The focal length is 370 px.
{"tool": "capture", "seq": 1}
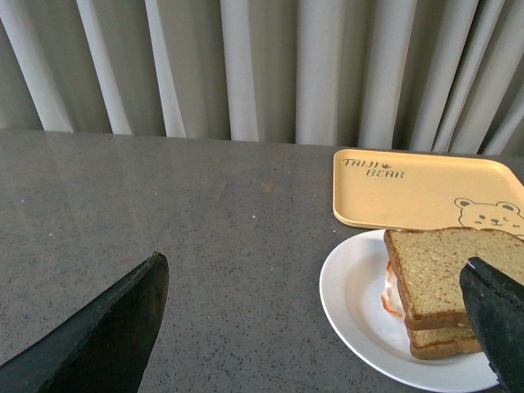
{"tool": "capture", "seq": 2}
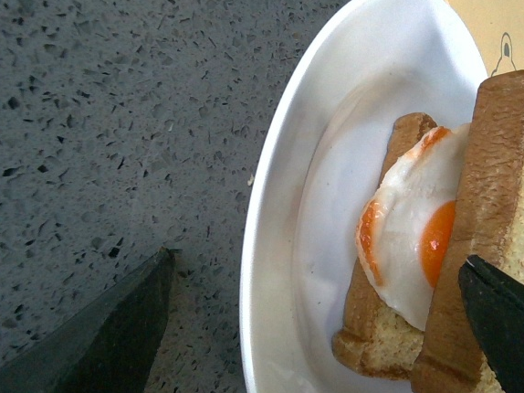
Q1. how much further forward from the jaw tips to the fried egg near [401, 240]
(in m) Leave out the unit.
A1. 0.033

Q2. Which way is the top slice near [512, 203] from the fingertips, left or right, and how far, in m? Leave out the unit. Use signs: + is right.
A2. +0.065

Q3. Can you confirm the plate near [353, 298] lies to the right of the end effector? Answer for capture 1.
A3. Yes.

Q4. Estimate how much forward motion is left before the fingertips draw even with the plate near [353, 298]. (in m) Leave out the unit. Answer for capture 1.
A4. 0.200

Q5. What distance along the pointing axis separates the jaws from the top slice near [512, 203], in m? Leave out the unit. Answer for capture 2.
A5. 0.020

